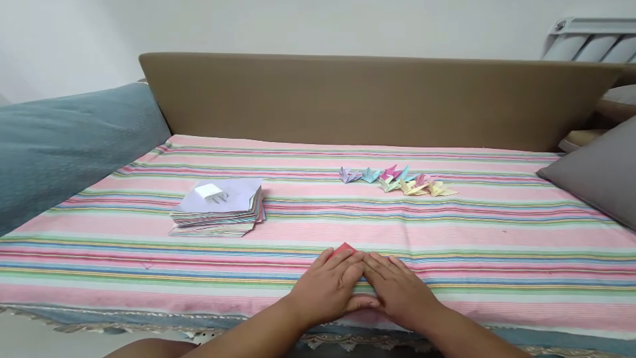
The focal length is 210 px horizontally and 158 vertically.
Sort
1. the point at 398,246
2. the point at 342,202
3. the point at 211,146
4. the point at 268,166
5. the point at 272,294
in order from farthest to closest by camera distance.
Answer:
the point at 211,146 > the point at 268,166 > the point at 342,202 > the point at 398,246 > the point at 272,294

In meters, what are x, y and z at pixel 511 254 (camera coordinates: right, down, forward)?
(0.350, 0.182, 0.353)

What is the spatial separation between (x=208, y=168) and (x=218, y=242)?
0.365m

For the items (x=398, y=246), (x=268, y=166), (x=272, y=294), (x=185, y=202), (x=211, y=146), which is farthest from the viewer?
(x=211, y=146)

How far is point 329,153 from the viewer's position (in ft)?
2.427

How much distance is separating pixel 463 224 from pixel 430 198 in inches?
4.54

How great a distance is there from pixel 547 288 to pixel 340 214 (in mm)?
371

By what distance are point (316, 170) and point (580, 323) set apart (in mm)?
625

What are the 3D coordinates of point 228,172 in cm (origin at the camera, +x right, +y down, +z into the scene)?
(-26.1, -2.2, 65.5)

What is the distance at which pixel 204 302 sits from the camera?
0.329m

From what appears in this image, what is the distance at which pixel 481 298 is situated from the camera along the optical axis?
0.295 m

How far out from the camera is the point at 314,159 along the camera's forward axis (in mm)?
712

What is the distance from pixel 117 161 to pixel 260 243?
1.957 ft

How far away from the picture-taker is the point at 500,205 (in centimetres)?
47.8

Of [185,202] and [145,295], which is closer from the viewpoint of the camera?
[145,295]

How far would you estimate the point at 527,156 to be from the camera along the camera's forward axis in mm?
732

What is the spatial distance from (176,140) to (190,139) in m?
0.057

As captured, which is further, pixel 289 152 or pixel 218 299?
pixel 289 152

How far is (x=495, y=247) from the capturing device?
369mm

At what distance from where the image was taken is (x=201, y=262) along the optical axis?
0.367 metres

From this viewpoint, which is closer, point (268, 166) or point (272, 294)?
point (272, 294)

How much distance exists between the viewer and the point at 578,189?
505 mm

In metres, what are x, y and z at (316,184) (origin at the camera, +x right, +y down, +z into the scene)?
(-0.002, 0.022, 0.587)
